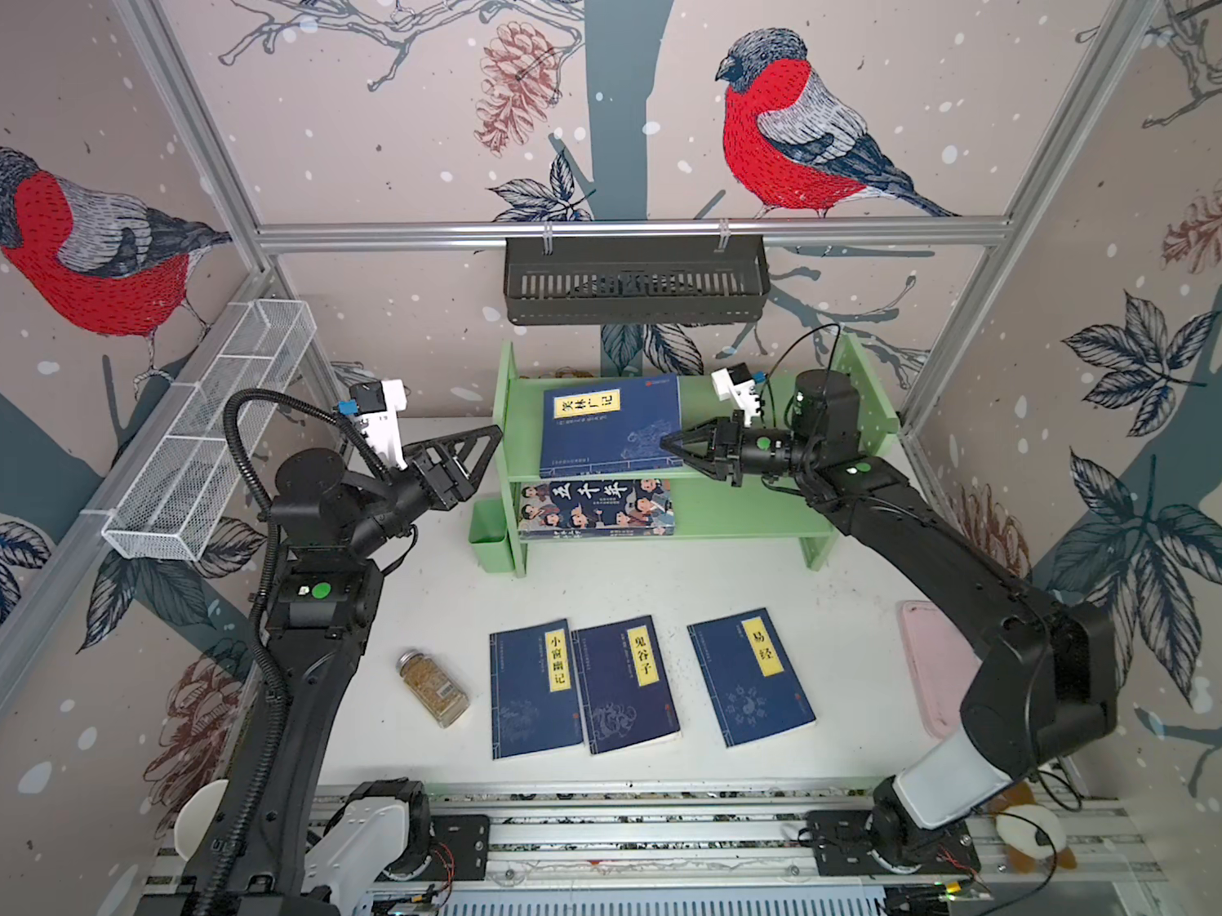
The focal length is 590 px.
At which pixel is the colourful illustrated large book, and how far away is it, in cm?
(570, 508), 90.4 cm
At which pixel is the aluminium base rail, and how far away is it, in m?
(651, 855), 0.748 m
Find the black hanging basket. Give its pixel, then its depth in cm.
(542, 285), 94.8 cm
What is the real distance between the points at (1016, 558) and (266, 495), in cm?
106.5
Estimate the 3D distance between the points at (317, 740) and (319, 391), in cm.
87.4
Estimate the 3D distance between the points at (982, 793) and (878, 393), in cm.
45.4
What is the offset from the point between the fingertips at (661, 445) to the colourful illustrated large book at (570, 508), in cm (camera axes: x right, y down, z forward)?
-12.2, 8.9, 15.5
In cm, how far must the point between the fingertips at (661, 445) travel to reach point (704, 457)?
6.5
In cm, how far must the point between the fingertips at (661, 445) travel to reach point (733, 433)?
10.5
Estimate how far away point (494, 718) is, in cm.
84.7
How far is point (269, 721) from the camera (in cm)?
43.8
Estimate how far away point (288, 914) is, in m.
0.372
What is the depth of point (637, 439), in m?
0.759
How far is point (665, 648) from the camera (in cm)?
91.6
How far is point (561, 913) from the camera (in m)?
0.705
